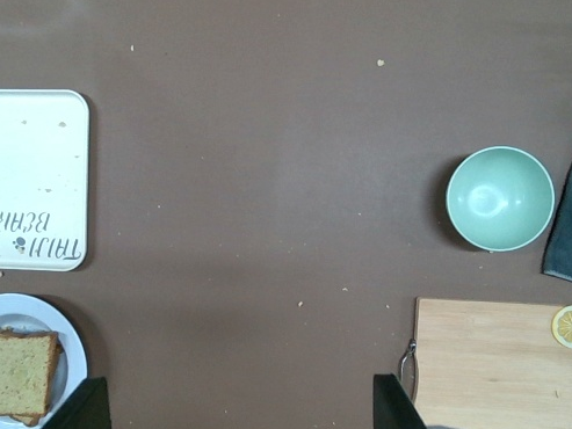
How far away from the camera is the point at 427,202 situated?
63.4 cm

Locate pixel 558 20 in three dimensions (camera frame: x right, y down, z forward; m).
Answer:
(0.374, -0.267, 0.625)

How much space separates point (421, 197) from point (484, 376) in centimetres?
26.0

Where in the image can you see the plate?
[60,333]

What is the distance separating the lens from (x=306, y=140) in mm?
640

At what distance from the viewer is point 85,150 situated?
0.650 meters

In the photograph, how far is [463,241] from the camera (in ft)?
2.072

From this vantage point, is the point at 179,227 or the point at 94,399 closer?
the point at 94,399

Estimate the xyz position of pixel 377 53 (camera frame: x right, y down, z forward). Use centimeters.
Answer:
(12.8, -22.6, 63.5)

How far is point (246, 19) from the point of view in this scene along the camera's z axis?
0.643 m

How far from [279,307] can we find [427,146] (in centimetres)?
30.9

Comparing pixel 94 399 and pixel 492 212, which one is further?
pixel 492 212

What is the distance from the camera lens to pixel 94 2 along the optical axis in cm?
65.3

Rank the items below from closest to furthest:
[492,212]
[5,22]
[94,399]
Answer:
[94,399] → [492,212] → [5,22]

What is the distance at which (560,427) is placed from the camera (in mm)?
614

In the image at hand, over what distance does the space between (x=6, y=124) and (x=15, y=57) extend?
10.2 centimetres

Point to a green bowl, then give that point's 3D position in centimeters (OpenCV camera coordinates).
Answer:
[500, 198], at (29.1, -2.1, 61.6)

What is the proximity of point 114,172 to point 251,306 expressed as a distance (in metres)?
0.282

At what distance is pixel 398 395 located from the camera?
13.1cm
